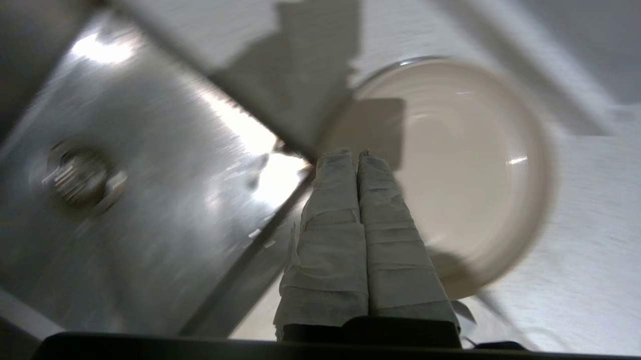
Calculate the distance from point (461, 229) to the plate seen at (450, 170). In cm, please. 5.5cm
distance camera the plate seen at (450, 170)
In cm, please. 29.1cm
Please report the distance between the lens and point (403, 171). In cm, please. 29.2cm
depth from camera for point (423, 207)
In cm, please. 29.5cm
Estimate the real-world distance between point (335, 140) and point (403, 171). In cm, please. 6.7cm
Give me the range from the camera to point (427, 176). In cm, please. 29.2cm
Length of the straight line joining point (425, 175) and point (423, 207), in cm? 2.9cm
